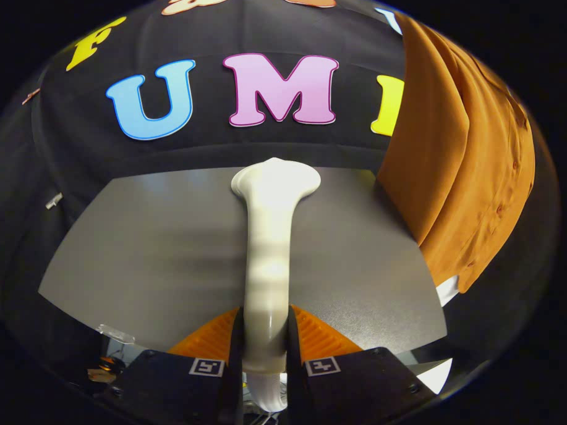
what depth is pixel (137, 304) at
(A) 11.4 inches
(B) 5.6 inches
B
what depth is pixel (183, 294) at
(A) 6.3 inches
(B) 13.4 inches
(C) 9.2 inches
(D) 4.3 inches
A
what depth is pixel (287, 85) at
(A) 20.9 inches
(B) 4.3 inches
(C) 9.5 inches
A
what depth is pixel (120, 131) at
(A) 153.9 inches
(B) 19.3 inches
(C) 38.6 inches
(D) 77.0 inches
B
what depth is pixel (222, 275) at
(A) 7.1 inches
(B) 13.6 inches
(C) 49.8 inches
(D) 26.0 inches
A
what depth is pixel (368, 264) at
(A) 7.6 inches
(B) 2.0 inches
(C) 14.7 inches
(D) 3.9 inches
A
